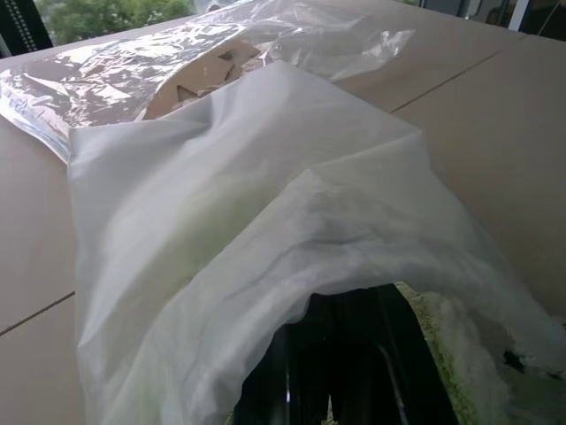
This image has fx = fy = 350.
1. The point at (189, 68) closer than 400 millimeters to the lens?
yes
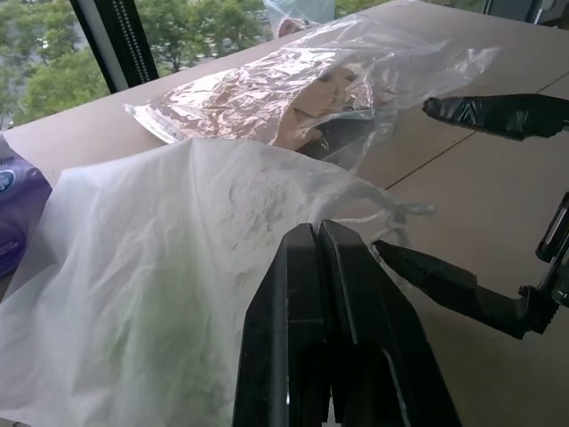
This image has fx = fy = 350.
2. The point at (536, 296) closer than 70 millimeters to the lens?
no
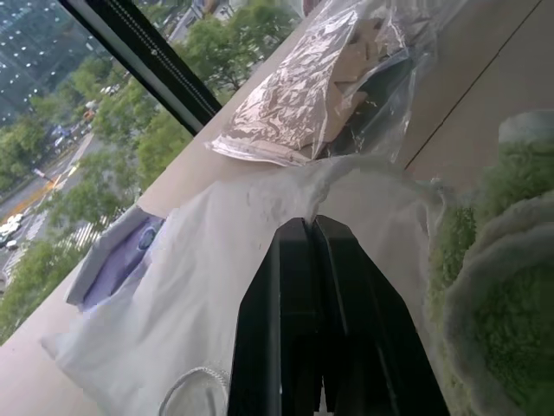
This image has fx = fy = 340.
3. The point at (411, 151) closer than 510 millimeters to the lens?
yes
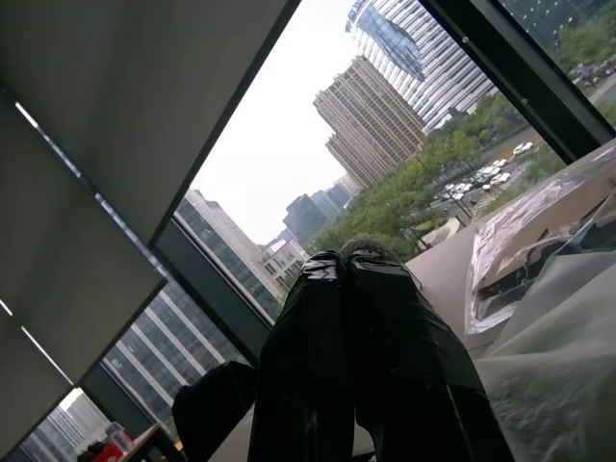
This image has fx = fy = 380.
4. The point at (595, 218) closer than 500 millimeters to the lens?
yes
